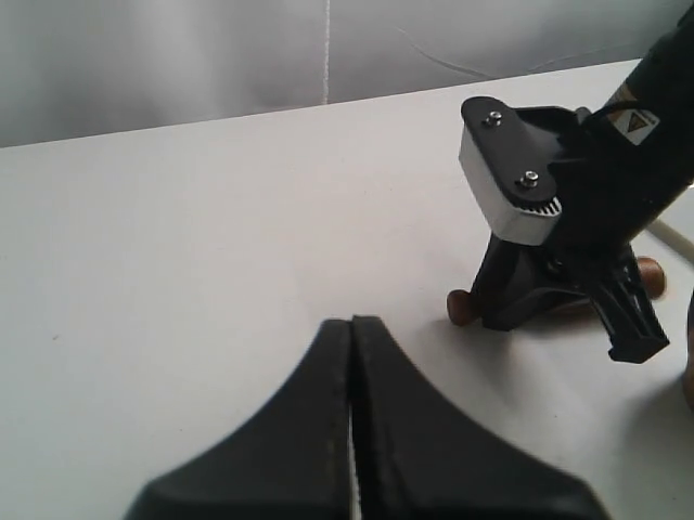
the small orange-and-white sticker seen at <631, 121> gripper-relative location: Right: 12.6 cm; up: 3.5 cm; forward: 14.1 cm
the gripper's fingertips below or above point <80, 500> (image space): Above
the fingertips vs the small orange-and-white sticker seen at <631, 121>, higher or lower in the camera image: Lower
